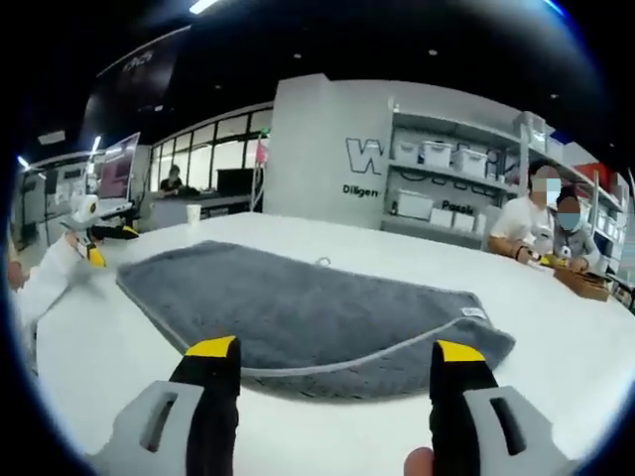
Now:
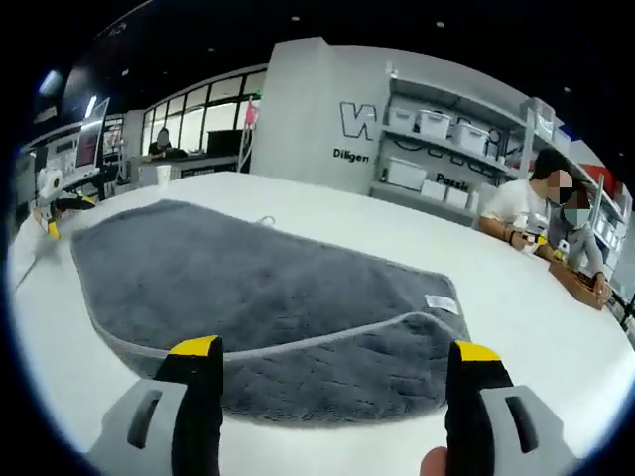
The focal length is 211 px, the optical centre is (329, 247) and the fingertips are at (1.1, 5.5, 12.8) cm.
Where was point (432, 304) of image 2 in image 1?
[467, 314]
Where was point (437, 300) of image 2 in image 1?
[469, 311]
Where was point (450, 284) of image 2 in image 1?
[476, 298]
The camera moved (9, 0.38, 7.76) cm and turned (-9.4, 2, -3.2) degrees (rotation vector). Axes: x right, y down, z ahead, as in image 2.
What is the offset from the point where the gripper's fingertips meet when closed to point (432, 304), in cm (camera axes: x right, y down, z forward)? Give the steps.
In image 1: (467, 314)
Lens distortion: too large to triangulate
Depth by eye ~ 24.8 cm
Right of the camera ~ 13.5 cm
Down from the camera ~ 7.6 cm
Offset = (right, down, depth) - fingertips = (13.5, 7.6, 24.8) - (1.1, 5.5, 12.8) = (12.4, 2.1, 12.0) cm
Would closing now pinch that exact spot? no
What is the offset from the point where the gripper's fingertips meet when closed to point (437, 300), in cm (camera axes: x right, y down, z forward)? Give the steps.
In image 1: (469, 311)
Lens distortion: too large to triangulate
Depth by eye ~ 25.6 cm
Right of the camera ~ 14.7 cm
Down from the camera ~ 7.3 cm
Offset = (right, down, depth) - fingertips = (14.7, 7.3, 25.6) - (1.1, 5.5, 12.8) = (13.6, 1.8, 12.8) cm
Would closing now pinch that exact spot? no
